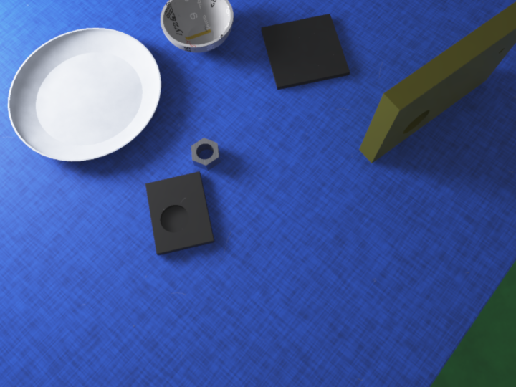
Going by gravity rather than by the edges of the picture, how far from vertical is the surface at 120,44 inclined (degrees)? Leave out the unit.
64
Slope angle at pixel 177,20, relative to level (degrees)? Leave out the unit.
47
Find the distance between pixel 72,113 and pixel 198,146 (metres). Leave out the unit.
0.175
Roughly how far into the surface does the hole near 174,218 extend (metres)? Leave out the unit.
0.005
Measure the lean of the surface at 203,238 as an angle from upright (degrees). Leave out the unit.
89
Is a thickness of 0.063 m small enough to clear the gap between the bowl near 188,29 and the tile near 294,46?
no
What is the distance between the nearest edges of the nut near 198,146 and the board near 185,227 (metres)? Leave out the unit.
0.007
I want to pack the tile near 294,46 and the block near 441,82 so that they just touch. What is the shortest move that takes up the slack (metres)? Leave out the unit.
0.089
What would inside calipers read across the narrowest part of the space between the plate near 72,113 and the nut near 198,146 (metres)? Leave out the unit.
0.062
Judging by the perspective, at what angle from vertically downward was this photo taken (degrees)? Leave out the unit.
20
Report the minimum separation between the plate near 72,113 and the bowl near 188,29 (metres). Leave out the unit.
0.029
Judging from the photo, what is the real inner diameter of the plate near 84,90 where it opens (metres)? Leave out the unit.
0.191
